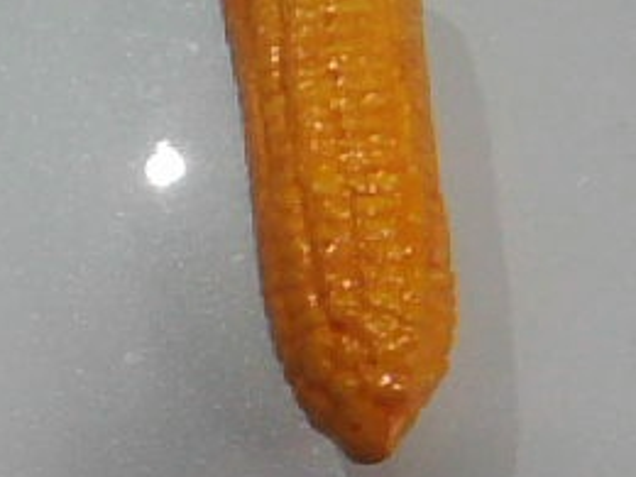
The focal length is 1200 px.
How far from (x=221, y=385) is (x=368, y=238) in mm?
56

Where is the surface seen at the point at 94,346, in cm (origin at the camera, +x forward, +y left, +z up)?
(27.8, 5.2, -2.5)

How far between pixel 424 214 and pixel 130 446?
0.277ft

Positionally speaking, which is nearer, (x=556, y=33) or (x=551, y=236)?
(x=551, y=236)

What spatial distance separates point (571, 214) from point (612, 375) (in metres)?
0.038

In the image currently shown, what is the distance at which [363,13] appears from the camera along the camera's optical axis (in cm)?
25.4

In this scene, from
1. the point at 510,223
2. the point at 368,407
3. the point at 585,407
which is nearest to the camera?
the point at 368,407

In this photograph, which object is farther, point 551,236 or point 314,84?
point 551,236

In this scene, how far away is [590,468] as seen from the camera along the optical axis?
25.0 centimetres

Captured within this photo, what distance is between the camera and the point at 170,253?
0.937 ft

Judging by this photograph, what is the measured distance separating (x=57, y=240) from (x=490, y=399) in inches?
4.35

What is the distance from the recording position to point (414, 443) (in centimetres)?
25.7

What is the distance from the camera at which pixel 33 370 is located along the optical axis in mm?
278

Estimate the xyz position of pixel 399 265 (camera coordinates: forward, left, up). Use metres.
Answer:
(0.235, -0.016, -0.005)

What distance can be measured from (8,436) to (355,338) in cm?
9.2

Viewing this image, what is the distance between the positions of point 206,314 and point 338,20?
72 millimetres

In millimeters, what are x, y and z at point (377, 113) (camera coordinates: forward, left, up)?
(245, -12, 25)

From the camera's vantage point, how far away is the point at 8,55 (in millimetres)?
318

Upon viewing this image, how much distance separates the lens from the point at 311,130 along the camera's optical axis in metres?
0.245

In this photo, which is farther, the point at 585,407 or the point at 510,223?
the point at 510,223

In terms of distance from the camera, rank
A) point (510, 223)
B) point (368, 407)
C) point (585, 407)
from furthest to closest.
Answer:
point (510, 223), point (585, 407), point (368, 407)

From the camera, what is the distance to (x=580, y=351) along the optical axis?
10.27 inches

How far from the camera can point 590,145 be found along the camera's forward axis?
11.06 inches
